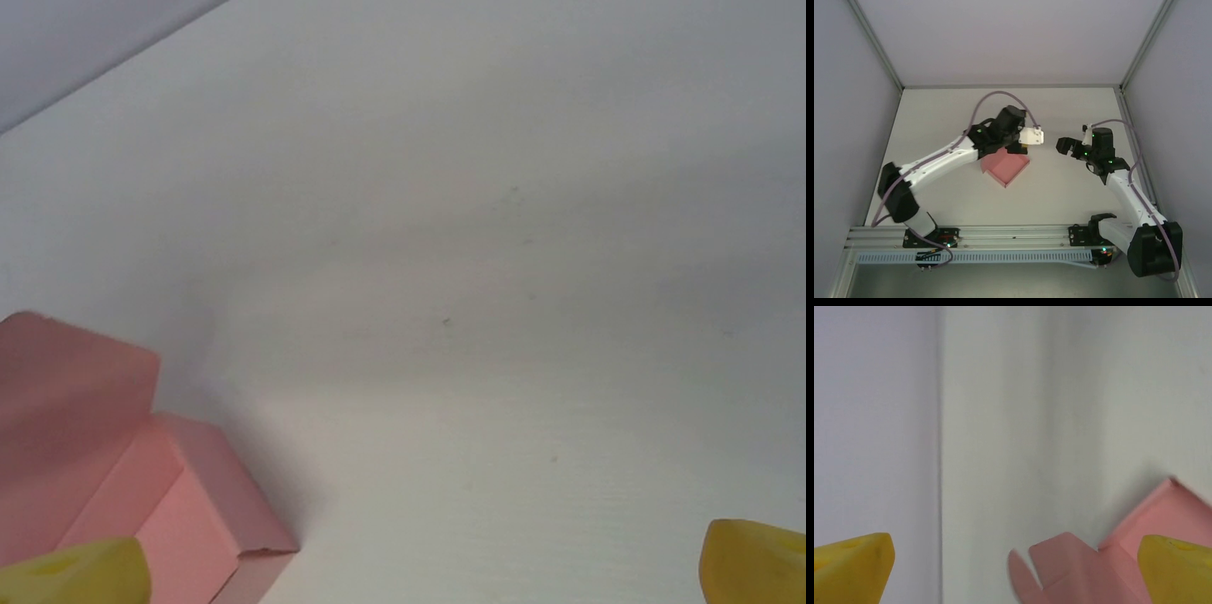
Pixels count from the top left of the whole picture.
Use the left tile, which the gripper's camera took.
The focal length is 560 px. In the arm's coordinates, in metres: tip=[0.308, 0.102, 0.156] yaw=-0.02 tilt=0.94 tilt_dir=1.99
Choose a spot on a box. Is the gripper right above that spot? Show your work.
Box: at (111, 453)
Going straight down, the gripper lands at: (602, 549)
Gap right in the picture: about -0.234 m
Gap up in the picture: about 0.048 m
Picture right, in the arm's axes = (cos(yaw), sin(yaw)) = (cos(-0.02), sin(-0.02)) = (1.000, -0.020)
Picture up, in the arm's axes = (-sin(yaw), cos(yaw)) = (0.020, 1.000)
Move = gap right * picture right + gap up * picture up = -0.234 * (1.000, -0.020) + 0.048 * (0.020, 1.000) = (-0.233, 0.053) m
New position = tip + move = (0.308, 0.102) + (-0.233, 0.053) = (0.075, 0.155) m
Length of the move = sqrt((-0.233)^2 + 0.053^2) = 0.239 m
Lined up (within 0.02 m)? 0.239 >= 0.02, so no
